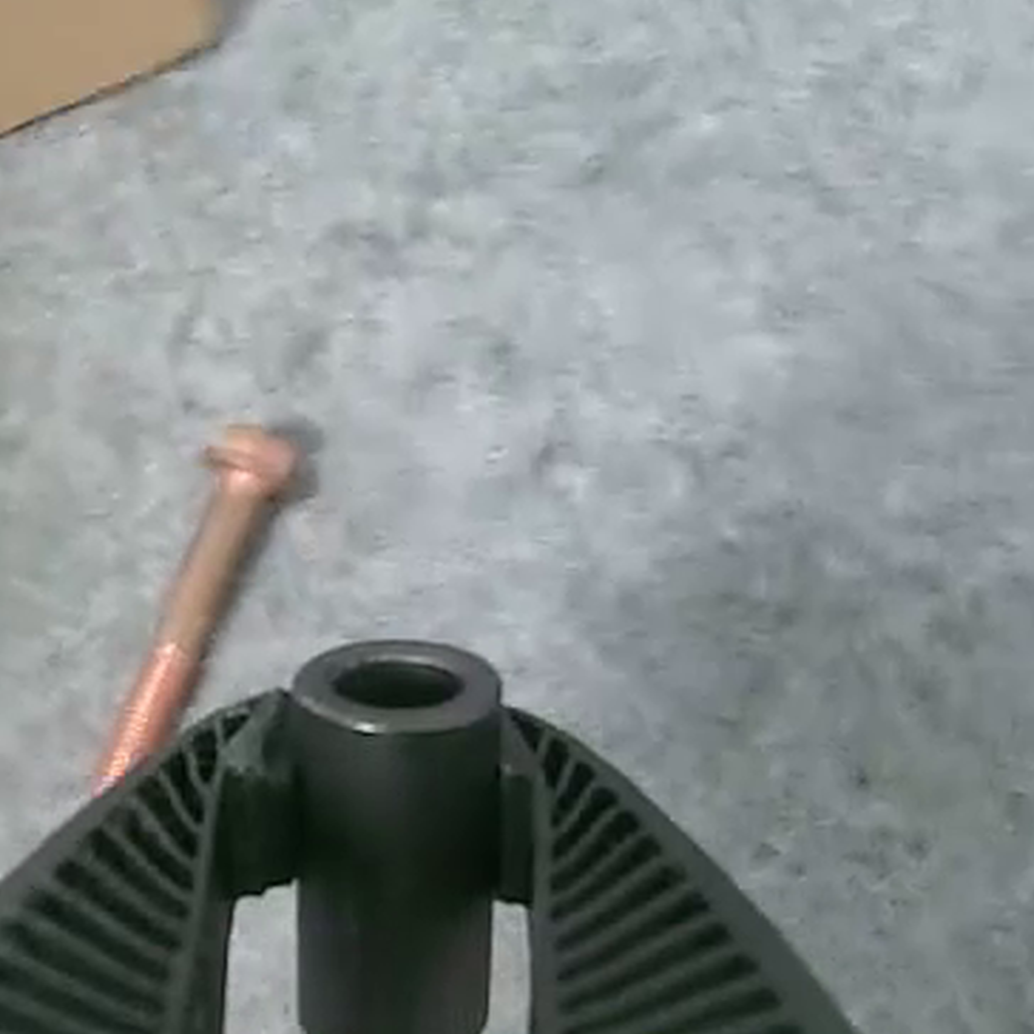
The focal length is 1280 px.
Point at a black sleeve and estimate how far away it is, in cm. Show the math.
Position in the image: (393, 839)
Opposite edges: (296, 856), (501, 856)
Size in pixels = 501 - 296 = 205 px
Actual size ≈ 1.9 cm
Distance from the camera = focal length * actual size / size in pixels = 1280 * 1.9 / 205 = 11.9 cm
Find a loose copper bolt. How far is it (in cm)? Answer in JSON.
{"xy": [191, 589], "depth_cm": 24.3}
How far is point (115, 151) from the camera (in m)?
0.303
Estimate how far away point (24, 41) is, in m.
0.288
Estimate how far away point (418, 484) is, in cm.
25.5
